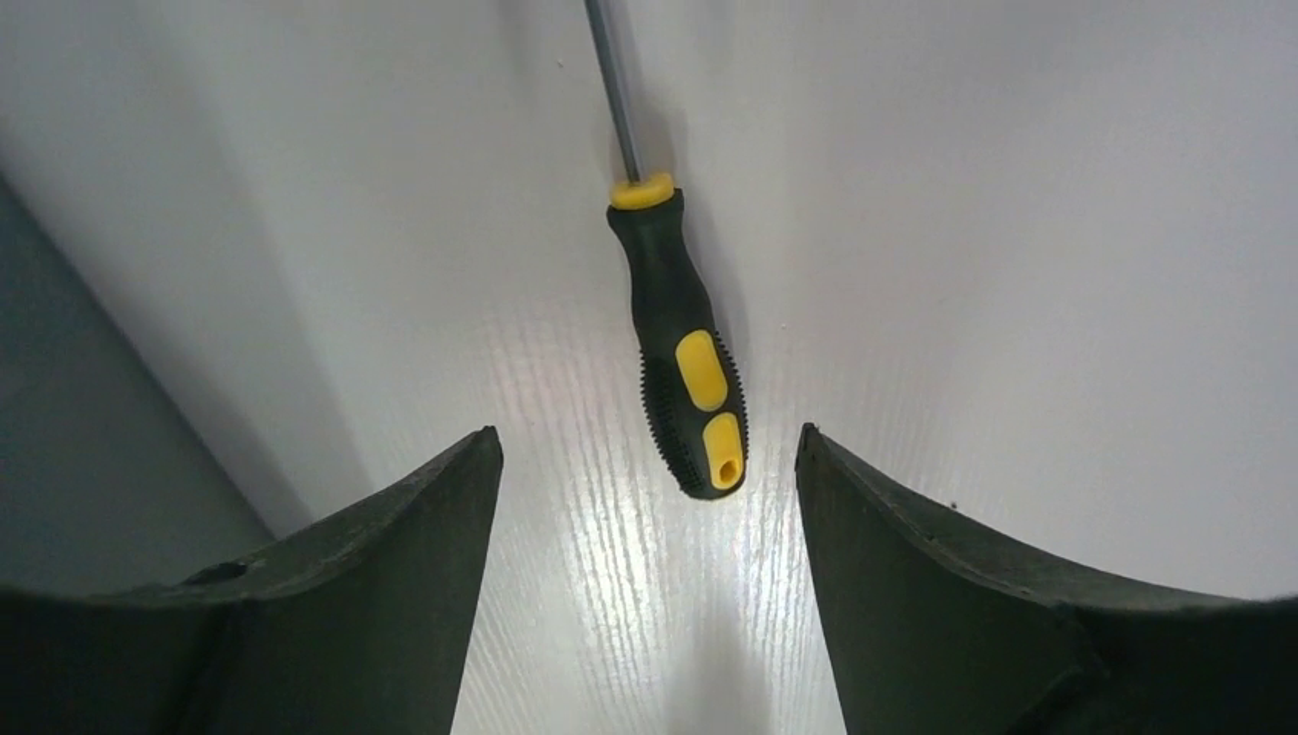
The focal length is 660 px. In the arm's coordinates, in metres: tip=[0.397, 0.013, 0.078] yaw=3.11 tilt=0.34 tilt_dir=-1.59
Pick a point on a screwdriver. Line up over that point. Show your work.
Screwdriver: pixel (691, 391)
Spot straight below the gripper: (649, 350)
Offset right in the picture ≈ 0.012 m
Offset up in the picture ≈ -0.010 m
Picture right, in the arm's axes = (cos(yaw), sin(yaw)) = (cos(3.11), sin(3.11)) = (-1.000, 0.032)
Picture up, in the arm's axes = (-sin(yaw), cos(yaw)) = (-0.032, -1.000)
Move = offset right × picture right + offset up × picture up = 0.012 × (-1.000, 0.032) + (-0.010) × (-0.032, -1.000) = (-0.012, 0.010) m
Target = tip + move = (0.397, 0.013) + (-0.012, 0.010) = (0.385, 0.023) m
Distance to move = √((-0.012)² + 0.010²) = 0.016 m
Already lined up (within 0.02 m)? 0.016 < 0.02, so yes
